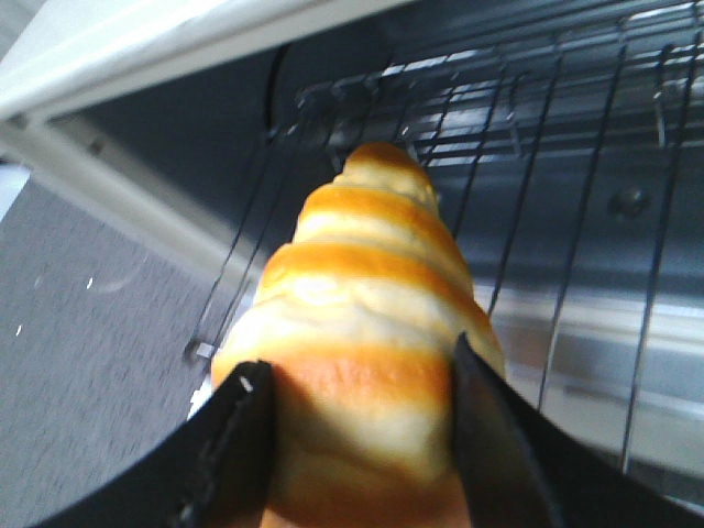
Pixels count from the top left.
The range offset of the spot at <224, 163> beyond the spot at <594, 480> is 9 in.
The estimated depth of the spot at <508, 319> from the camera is 9 in.
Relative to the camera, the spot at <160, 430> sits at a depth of 15 in.
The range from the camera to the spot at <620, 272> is 8 in.
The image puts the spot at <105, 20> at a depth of 6 in.
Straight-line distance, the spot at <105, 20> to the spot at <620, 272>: 8 in.
